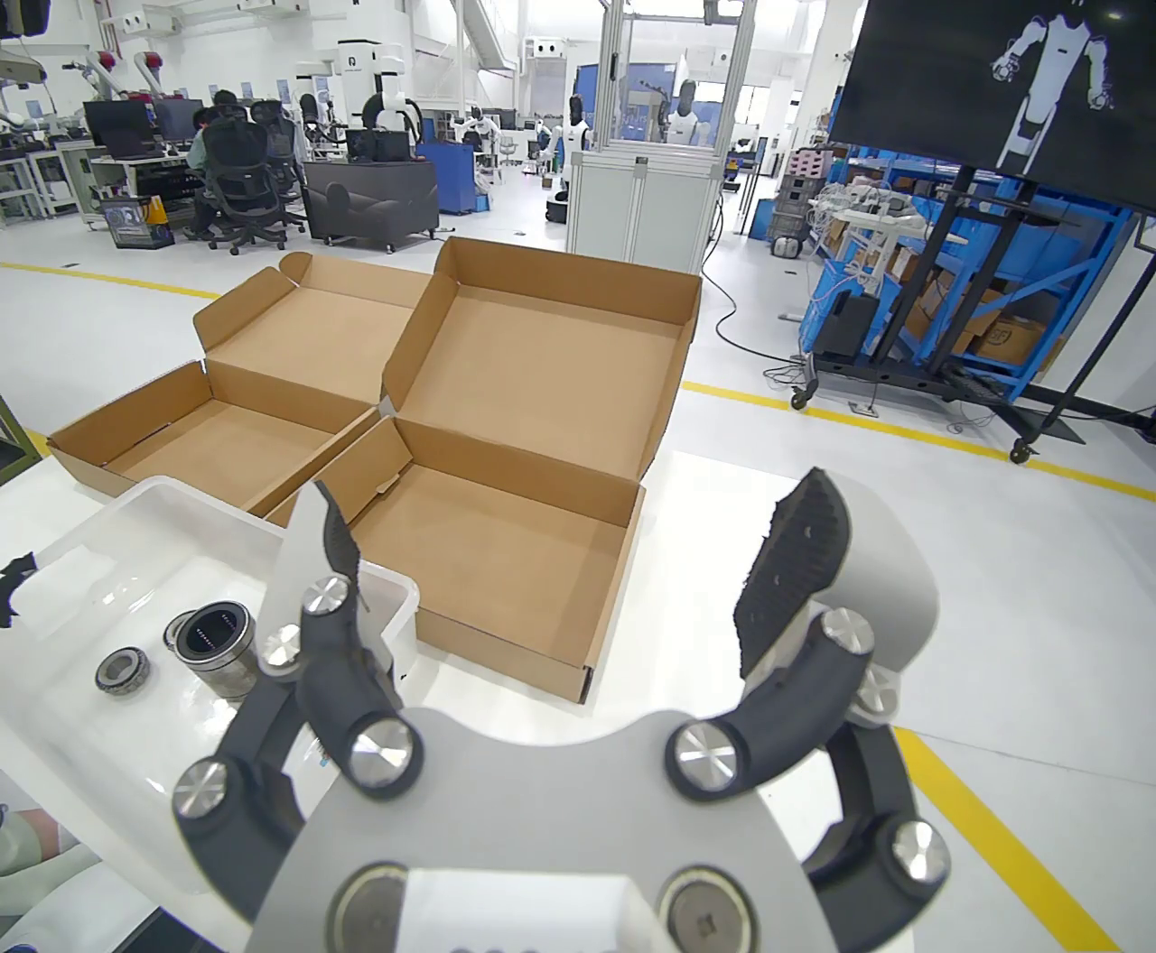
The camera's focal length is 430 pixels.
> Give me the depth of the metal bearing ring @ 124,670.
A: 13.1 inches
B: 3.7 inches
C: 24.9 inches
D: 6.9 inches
A
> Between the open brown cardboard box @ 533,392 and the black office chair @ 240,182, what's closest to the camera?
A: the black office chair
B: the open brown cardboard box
B
